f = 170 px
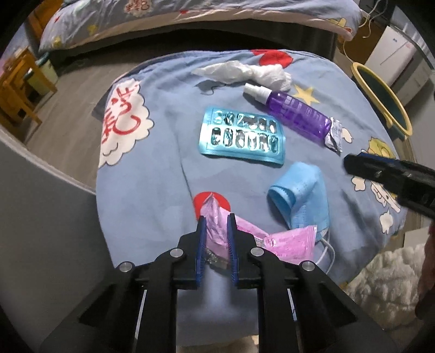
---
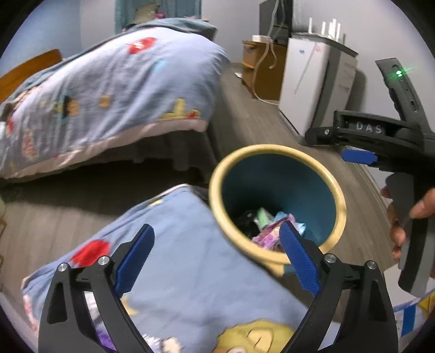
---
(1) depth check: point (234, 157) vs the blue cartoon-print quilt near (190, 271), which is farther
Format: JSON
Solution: {"answer": "point (234, 157)"}
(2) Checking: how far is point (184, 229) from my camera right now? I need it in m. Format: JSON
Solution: {"answer_m": 0.253}
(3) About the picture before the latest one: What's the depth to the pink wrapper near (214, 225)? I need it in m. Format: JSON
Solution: {"answer_m": 0.122}
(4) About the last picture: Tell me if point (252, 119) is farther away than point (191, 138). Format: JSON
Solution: {"answer": true}
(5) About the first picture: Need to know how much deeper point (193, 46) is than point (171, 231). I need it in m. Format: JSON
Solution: {"answer_m": 0.473}
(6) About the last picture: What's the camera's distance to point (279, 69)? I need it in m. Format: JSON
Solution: {"answer_m": 1.029}
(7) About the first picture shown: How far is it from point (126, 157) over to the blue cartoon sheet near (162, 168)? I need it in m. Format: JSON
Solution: {"answer_m": 0.050}
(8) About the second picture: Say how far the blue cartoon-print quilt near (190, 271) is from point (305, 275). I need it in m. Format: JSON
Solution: {"answer_m": 0.186}
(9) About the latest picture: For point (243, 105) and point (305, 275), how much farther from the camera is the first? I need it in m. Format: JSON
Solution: {"answer_m": 1.081}
